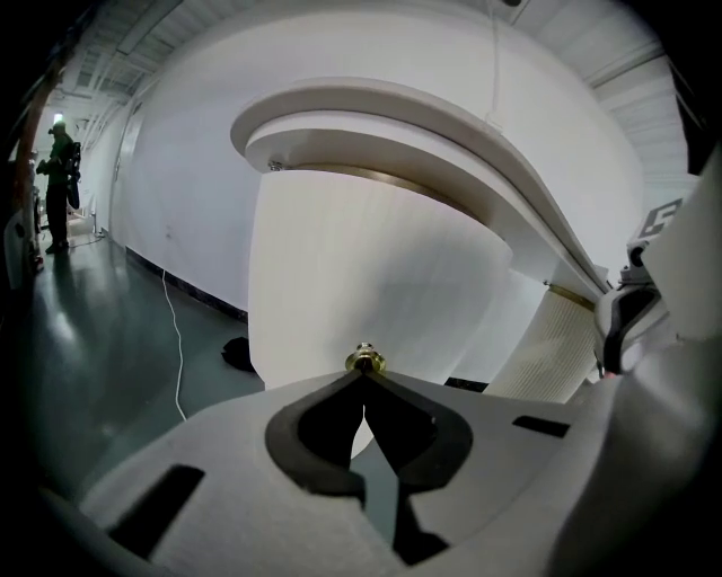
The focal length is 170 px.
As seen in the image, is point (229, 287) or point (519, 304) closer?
point (519, 304)

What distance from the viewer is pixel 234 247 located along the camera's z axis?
0.76 m

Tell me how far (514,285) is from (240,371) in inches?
49.67

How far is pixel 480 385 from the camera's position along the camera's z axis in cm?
84.0

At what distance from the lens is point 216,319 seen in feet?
2.69

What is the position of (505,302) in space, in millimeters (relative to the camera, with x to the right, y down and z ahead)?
(647, 68, 625)

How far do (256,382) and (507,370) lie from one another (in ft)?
3.50

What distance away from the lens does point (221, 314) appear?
87.6cm

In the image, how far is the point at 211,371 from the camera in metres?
0.54

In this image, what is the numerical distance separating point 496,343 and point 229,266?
4.827 ft

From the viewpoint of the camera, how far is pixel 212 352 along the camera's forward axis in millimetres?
626

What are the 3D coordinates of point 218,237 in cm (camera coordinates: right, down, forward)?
(-78.9, -27.8, 75.6)

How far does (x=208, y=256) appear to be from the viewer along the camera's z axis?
79.8 centimetres

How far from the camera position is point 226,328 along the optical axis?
0.79 metres

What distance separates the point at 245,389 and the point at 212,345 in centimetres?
31.6

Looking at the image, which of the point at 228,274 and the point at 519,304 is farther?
the point at 228,274

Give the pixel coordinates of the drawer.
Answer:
(337, 271)
